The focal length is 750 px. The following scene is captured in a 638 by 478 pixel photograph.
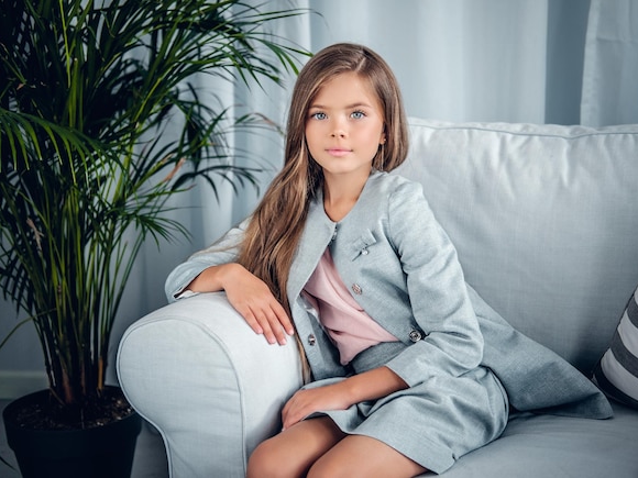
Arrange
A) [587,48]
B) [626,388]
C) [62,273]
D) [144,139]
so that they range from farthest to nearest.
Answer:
[144,139] → [587,48] → [62,273] → [626,388]

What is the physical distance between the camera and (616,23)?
1.78m

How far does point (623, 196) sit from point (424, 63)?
0.75 metres

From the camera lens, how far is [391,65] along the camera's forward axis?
2.01m

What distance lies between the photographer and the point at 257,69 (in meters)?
1.52

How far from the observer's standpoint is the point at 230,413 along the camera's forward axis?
1121mm

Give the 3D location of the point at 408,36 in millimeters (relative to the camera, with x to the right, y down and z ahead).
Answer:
(236, -533, 1983)

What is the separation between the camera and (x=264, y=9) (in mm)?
2042

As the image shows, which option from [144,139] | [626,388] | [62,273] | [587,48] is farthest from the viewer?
[144,139]

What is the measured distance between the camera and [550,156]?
1478mm

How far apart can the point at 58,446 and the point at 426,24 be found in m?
1.34

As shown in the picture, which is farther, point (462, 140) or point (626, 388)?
point (462, 140)

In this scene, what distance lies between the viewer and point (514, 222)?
4.73ft

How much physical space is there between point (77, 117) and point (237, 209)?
0.76 m

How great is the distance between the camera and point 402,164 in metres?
1.51

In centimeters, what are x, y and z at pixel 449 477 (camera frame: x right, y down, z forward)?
(18, 34, 106)

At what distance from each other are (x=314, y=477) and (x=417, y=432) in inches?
6.5

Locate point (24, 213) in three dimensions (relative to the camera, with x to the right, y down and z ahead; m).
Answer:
(-0.60, -0.05, 1.55)

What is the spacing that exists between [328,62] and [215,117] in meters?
0.83

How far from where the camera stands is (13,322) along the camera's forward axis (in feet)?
7.75

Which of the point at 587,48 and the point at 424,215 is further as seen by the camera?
the point at 587,48

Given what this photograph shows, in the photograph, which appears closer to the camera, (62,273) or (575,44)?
(62,273)

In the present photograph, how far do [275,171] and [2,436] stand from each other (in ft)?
3.51
